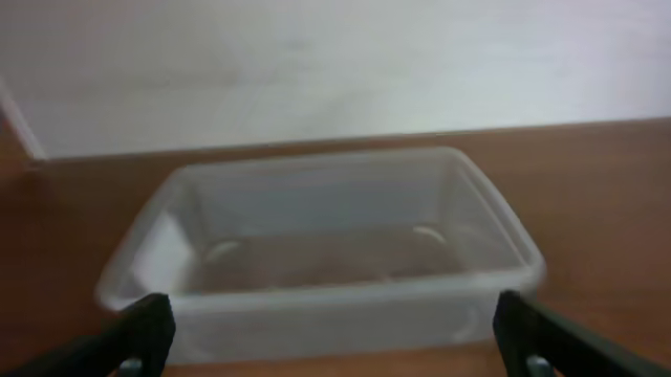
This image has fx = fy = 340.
width (the container) ... 8 inches
measured depth of the container ... 15 inches
true length of the container ... 13 inches
